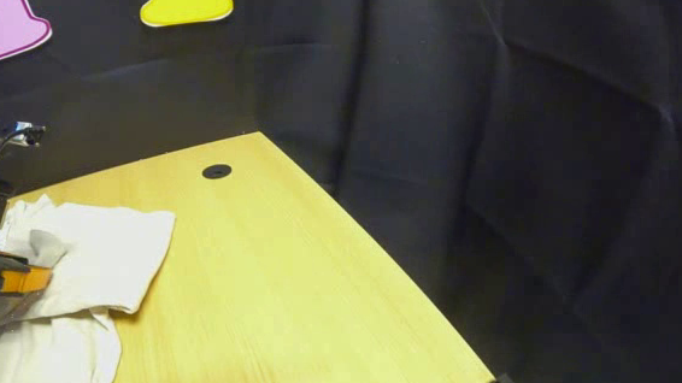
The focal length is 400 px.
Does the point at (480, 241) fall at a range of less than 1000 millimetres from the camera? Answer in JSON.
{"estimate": true}

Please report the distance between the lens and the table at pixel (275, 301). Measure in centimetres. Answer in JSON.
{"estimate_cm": 42}

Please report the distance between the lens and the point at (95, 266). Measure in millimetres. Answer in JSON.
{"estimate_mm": 412}

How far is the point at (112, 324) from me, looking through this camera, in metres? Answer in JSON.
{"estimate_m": 0.35}

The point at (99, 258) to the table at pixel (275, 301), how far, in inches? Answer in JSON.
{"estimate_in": 10}

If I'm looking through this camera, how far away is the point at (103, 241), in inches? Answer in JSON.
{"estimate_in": 18}

